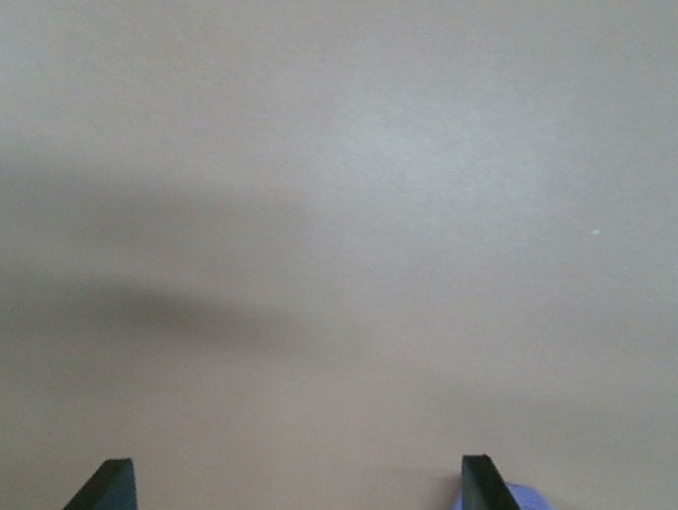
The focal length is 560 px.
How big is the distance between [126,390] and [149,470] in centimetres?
6.1

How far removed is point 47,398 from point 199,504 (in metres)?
0.128

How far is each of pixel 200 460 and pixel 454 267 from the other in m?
0.221

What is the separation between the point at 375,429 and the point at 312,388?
0.055 m

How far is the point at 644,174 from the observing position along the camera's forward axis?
38.1cm

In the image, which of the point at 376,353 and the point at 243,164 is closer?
the point at 243,164

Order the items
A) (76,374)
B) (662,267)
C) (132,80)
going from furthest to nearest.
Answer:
(662,267) > (76,374) > (132,80)

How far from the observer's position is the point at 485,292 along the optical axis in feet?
1.260

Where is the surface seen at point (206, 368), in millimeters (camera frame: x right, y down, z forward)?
(-90, 77, 374)

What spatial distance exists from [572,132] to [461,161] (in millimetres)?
79

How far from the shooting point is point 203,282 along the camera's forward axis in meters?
0.366

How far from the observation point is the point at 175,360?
37.2 centimetres

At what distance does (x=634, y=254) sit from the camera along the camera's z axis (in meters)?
0.390

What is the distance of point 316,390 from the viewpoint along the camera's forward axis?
384 millimetres

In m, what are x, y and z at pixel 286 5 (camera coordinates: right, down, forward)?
(-0.033, -0.155, 0.345)

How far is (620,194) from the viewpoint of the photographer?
1.254 ft

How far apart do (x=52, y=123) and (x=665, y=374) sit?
0.458 meters

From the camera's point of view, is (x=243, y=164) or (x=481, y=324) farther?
(x=481, y=324)

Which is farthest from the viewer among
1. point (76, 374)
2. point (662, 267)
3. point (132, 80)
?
point (662, 267)

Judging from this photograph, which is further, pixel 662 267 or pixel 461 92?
pixel 662 267

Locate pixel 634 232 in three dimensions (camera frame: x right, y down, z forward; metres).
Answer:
(0.207, -0.015, 0.387)

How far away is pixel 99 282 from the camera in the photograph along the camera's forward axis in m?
0.360

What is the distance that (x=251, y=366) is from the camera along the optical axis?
37.7 cm
